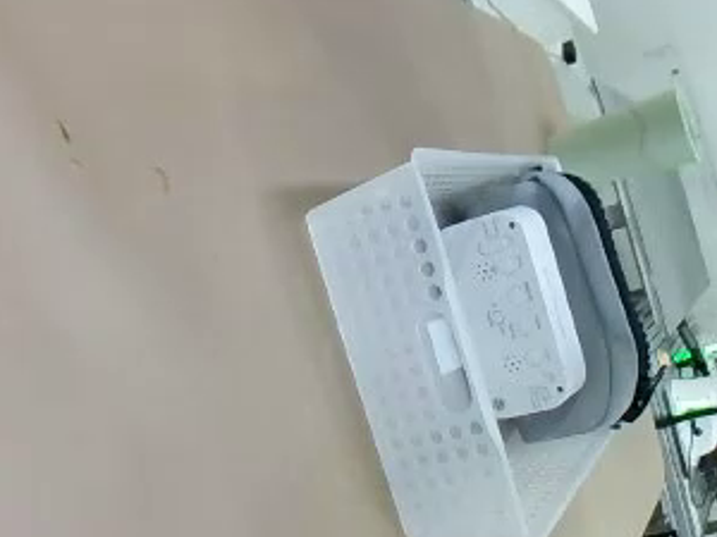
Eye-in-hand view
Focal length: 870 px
Pixel 641,201 or pixel 206,39, which one's closer?
Answer: pixel 206,39
how far behind pixel 328,340, depth-wise, is pixel 529,471?
Answer: 102 millimetres
Find the real distance, not the image one, between pixel 223,452 and pixel 529,471.
Answer: 268 millimetres
Which one is farther, camera-wise: pixel 536,411 or pixel 223,452?
Answer: pixel 536,411
depth of pixel 151,266
Answer: 347 millimetres
